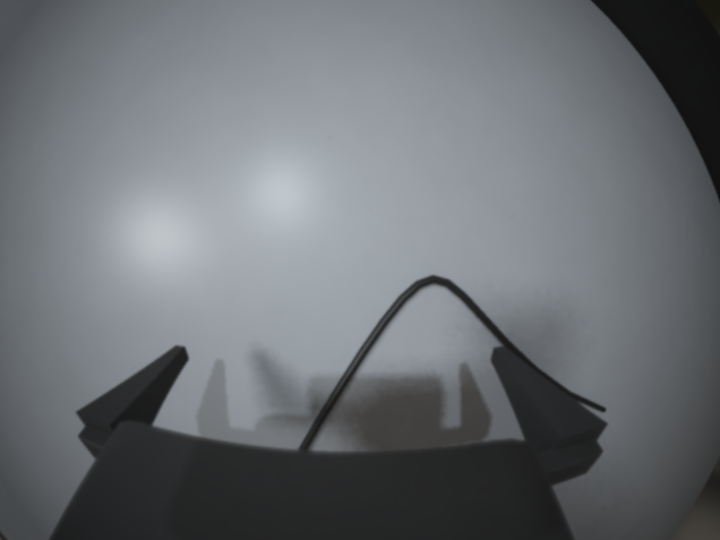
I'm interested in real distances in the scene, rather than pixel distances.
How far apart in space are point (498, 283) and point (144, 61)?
257mm

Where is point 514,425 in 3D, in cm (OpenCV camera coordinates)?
(9.3, 9.3, 14.9)

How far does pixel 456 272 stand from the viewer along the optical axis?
0.147m

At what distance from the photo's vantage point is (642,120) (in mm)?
183

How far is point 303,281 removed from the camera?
137 millimetres

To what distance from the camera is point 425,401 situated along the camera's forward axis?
14.2 centimetres

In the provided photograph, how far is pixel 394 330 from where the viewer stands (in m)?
0.142

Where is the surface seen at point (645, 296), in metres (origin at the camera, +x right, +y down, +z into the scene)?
(0.235, 0.022, 0.170)

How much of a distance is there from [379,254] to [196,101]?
13.2 cm

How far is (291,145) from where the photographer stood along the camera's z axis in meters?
0.139

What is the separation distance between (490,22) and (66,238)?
324 millimetres

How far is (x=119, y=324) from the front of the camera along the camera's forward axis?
12.3cm

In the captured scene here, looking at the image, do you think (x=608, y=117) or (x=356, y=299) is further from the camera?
(x=608, y=117)

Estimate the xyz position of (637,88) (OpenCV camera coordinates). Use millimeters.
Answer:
(304, -198, 188)

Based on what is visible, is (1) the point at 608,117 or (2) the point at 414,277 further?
(1) the point at 608,117

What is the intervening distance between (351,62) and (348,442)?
20.5 centimetres

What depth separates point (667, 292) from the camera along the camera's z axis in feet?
0.580

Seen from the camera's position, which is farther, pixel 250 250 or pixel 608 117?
pixel 608 117

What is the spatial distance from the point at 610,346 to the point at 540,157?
0.471 ft

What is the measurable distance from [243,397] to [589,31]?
0.436 m

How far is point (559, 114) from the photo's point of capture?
6.43 inches
